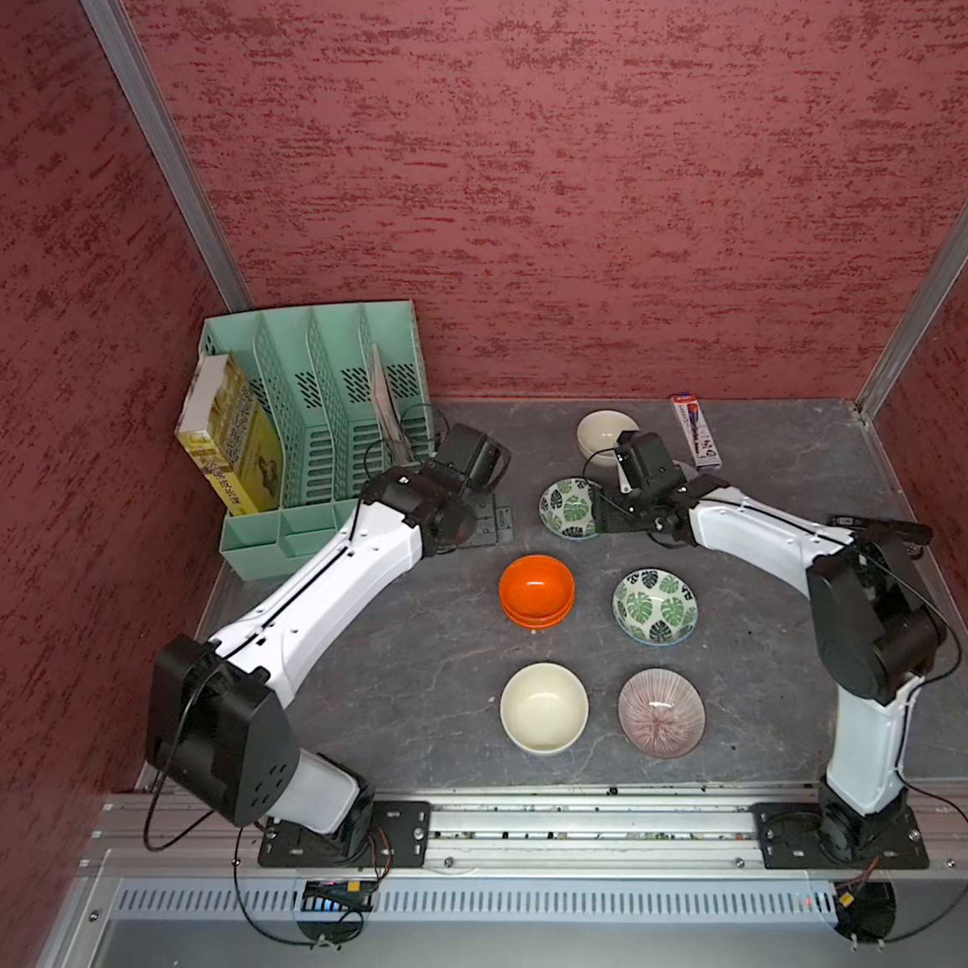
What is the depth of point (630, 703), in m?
0.833
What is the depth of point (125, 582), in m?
0.805
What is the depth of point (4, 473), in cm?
62.7
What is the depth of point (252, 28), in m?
0.768
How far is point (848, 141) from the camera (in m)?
0.873
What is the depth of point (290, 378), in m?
1.088
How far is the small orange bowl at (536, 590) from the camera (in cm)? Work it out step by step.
Edges: (499, 590), (573, 590)
Actual span ≈ 11.2 cm
Span in the image = 573 − 499 = 74 px
Focal length ≈ 610 px
Depth = focal length × actual span / span in the image = 610 × 11.2 / 74 = 92.3 cm
